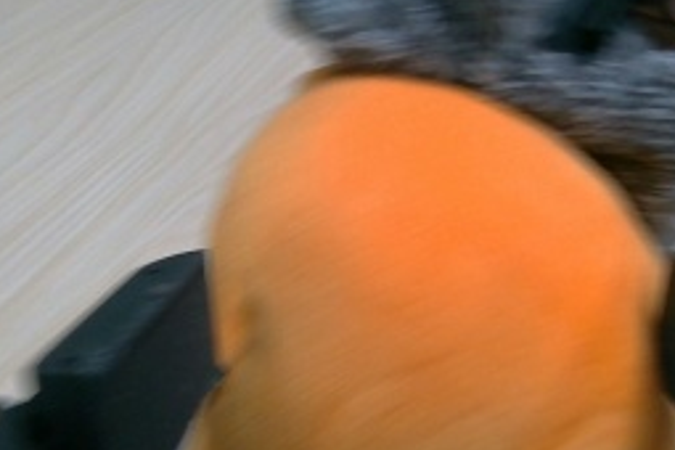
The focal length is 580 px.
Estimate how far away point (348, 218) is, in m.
0.10
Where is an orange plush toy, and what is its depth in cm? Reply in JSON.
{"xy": [435, 422], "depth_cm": 8.4}
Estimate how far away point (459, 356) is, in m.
0.09
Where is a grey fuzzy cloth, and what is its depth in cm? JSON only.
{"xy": [440, 14], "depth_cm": 13.6}
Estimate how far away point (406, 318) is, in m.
0.09
